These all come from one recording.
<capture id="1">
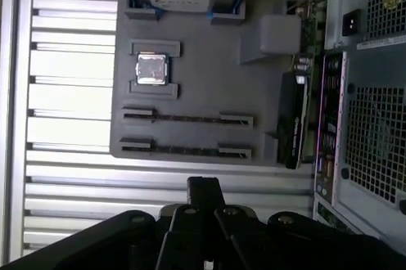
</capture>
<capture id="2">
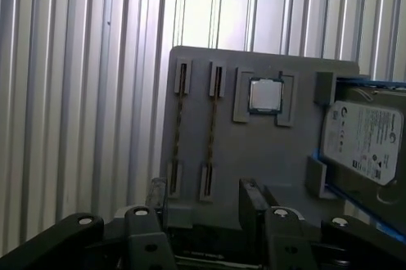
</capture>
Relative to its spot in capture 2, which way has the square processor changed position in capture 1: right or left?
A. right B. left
B. left
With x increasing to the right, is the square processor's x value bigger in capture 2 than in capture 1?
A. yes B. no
A. yes
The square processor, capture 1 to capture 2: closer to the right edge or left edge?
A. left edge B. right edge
B. right edge
